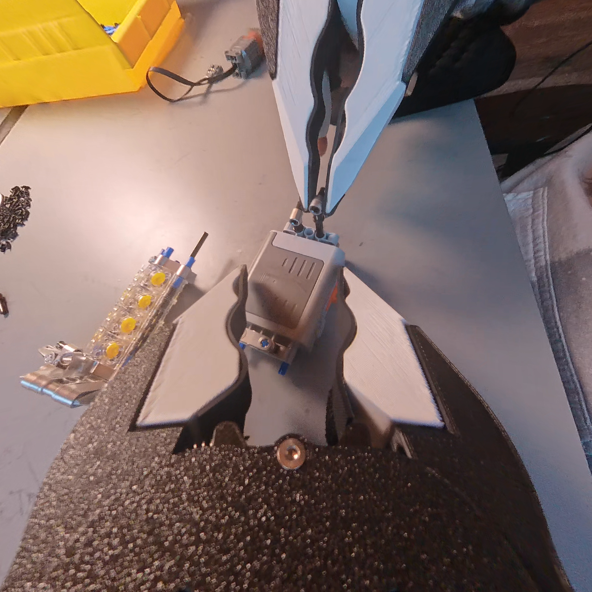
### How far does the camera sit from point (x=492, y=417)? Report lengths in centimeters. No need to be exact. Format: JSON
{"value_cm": 6}

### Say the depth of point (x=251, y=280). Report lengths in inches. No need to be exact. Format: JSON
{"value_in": 6}

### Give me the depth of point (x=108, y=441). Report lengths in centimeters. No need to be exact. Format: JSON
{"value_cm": 6}

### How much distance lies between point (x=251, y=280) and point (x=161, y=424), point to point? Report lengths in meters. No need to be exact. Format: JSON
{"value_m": 0.10}

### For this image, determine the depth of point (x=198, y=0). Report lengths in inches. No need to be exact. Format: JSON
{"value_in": 16}

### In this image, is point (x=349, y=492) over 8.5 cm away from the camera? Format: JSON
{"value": false}

